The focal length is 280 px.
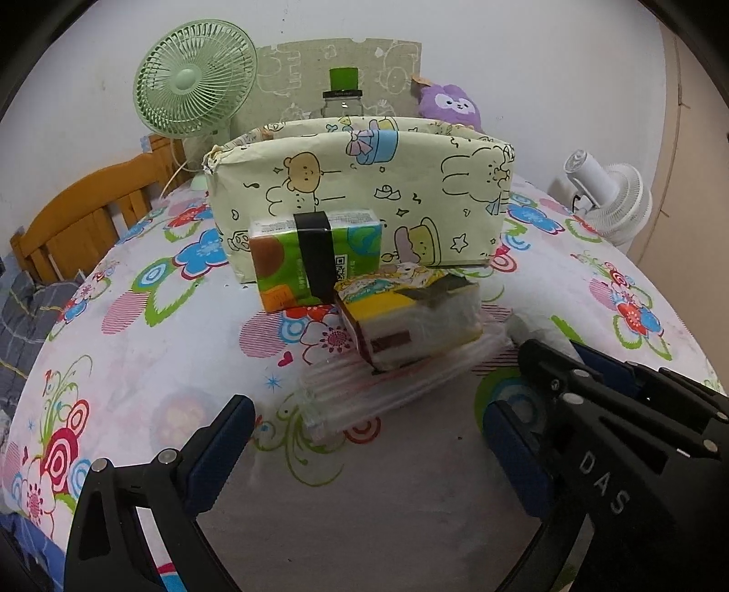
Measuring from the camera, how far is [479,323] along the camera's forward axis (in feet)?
0.345

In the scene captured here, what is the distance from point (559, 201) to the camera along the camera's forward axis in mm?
702

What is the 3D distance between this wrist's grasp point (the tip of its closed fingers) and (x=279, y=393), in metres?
0.043

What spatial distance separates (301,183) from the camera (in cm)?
14.2

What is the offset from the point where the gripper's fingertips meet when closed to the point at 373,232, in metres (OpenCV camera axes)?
(0.004, -0.081, 0.016)

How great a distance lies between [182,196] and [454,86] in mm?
623

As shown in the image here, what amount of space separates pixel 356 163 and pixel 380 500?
165 millimetres

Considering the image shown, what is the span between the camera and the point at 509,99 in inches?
19.13

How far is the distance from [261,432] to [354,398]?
51 mm

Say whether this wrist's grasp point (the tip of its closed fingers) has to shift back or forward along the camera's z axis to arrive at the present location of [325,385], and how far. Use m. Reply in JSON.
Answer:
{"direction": "back", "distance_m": 0.022}

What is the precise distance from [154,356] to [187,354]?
0.029 m

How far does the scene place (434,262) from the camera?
197 millimetres

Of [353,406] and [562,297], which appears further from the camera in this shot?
[562,297]

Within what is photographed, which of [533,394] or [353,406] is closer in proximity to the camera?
[353,406]

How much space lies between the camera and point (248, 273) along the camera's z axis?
0.185 metres

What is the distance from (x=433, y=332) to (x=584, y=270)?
0.224 metres

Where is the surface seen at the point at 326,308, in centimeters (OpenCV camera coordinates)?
(-2.6, -0.6, 17.4)

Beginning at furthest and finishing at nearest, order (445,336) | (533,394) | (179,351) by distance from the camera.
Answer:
(179,351)
(533,394)
(445,336)

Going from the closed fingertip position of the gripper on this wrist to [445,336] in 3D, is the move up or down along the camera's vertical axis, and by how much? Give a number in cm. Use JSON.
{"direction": "up", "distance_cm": 2.8}

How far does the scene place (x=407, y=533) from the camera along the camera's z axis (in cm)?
8.4

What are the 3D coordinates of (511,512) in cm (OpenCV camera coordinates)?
(6.0, 8.1, 8.5)

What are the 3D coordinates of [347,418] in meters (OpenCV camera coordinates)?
(-0.007, 0.037, 0.100)

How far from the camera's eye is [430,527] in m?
0.085

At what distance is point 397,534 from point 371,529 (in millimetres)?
11

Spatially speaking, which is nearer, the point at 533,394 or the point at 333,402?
the point at 333,402

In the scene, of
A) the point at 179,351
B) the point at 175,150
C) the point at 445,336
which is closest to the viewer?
the point at 445,336

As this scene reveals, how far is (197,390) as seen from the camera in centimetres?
13.0
